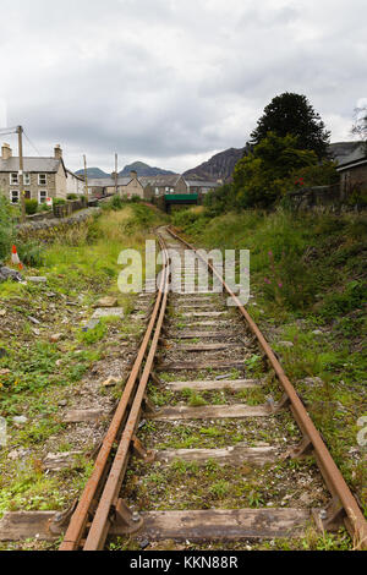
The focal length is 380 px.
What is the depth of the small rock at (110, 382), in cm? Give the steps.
Edge pixels: (102, 384), (119, 380)
Physical size ~ 18.5 cm
Size in pixels = sqrt((119 - 102)**2 + (384 - 380)**2) = 17 px
Depth = focal length * physical size / size in pixels = 380 * 18.5 / 17 = 413.5 cm
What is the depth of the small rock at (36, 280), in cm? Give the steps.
Edge pixels: (26, 279), (46, 280)
Physical size ~ 39.0 cm
Size in pixels = sqrt((46 - 26)**2 + (280 - 279)**2) = 20 px
Depth = focal length * physical size / size in pixels = 380 * 39.0 / 20 = 741.0 cm
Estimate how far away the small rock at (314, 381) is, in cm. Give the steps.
Edge pixels: (303, 382), (323, 381)
Physical size ~ 20.1 cm
Size in pixels = sqrt((323 - 303)**2 + (382 - 381)**2) = 20 px
Depth = focal length * physical size / size in pixels = 380 * 20.1 / 20 = 381.9 cm
